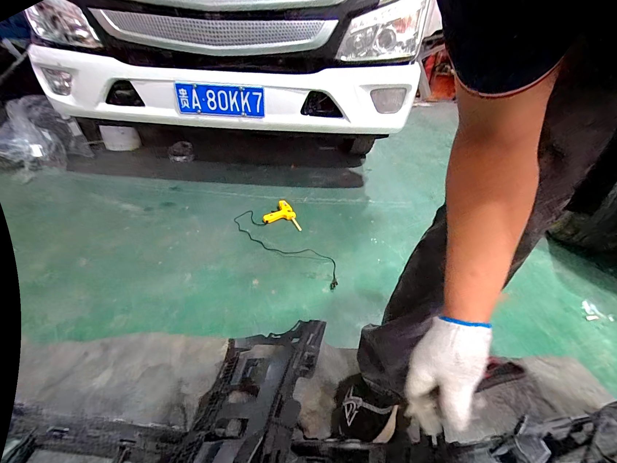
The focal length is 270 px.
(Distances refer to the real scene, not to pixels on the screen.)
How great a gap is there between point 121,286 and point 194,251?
0.904 ft

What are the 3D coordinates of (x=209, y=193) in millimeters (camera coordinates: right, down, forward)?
(-571, -218, 1571)

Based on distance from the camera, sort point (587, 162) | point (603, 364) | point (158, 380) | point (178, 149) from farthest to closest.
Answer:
point (178, 149), point (603, 364), point (158, 380), point (587, 162)

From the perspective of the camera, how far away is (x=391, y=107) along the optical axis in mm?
1368

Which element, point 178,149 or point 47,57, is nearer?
point 47,57

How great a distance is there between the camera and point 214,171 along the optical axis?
1970mm

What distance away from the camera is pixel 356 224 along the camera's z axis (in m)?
1.364

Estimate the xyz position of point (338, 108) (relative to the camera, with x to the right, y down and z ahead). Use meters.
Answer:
(0.148, -0.610, 1.354)

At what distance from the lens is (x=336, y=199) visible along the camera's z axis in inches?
62.85

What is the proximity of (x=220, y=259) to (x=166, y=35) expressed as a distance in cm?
106.5

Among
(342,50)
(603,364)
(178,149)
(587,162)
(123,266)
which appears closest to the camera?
(587,162)

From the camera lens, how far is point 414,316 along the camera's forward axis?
0.538 metres

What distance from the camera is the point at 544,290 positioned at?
104.3cm

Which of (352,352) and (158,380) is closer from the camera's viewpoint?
(158,380)

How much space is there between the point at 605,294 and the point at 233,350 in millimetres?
1317

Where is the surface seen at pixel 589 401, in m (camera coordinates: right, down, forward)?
(0.695, 0.421, 0.677)

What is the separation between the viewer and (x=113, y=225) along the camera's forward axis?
1.230m

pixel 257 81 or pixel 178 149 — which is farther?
pixel 178 149

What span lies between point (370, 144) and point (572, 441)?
2.093m

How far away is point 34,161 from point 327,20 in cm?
187.5

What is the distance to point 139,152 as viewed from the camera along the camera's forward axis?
2172mm

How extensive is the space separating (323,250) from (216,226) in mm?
534

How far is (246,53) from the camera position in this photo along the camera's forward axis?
1.264 metres
